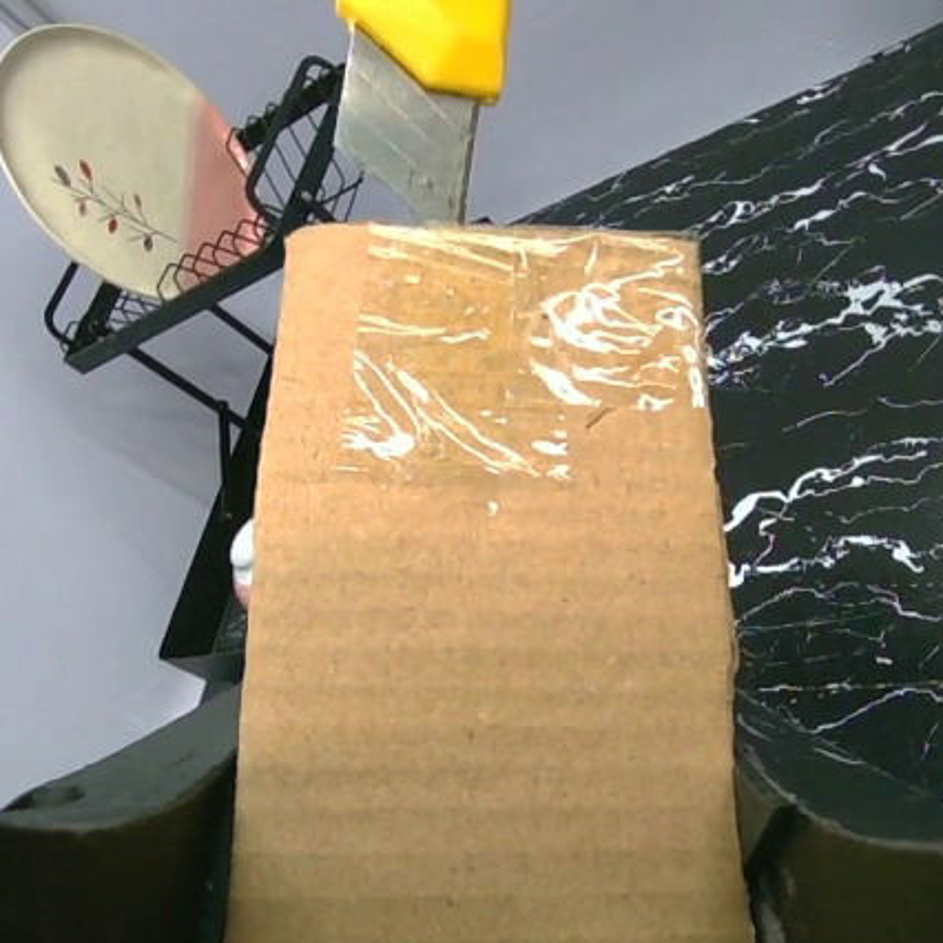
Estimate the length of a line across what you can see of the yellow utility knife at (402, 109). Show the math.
Actual span ≈ 1.8 cm
Opposite edges: (340, 109), (479, 111)
Span in pixels = √((479 − 340)² + (111 − 109)²) = 139 px
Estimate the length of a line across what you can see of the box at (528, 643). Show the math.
Actual span ≈ 4.9 cm
Opposite edges: (249, 641), (734, 645)
Span in pixels = √((734 − 249)² + (645 − 641)²) = 485 px
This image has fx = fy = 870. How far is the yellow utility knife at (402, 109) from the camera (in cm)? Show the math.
Distance = focal length × actual span ÷ span in pixels = 870 × 1.8 ÷ 139 = 11.3 cm
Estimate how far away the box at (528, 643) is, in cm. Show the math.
Distance = focal length × actual span ÷ span in pixels = 870 × 4.9 ÷ 485 = 8.8 cm
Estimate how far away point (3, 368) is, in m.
0.722
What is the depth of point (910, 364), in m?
0.528
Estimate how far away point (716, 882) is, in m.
0.082
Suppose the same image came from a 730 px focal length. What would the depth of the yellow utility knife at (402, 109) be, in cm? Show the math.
Distance = focal length × actual span ÷ span in pixels = 730 × 1.8 ÷ 139 = 9.5 cm
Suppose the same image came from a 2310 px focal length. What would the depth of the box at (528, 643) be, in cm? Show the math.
Distance = focal length × actual span ÷ span in pixels = 2310 × 4.9 ÷ 485 = 23.3 cm
